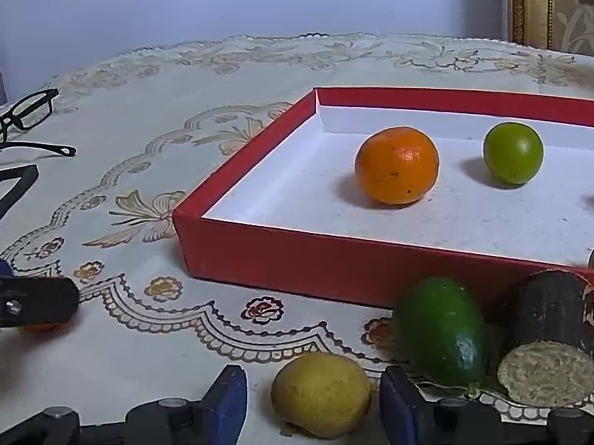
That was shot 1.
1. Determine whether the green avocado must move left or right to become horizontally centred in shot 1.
left
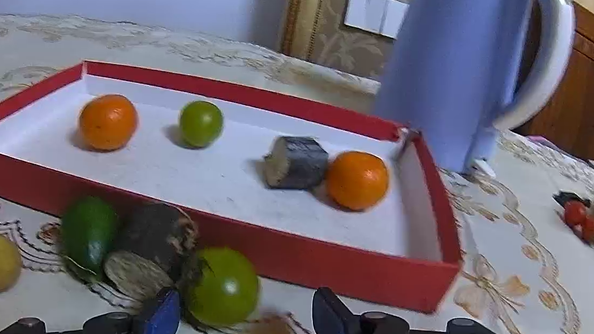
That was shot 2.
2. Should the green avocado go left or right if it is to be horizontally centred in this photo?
right
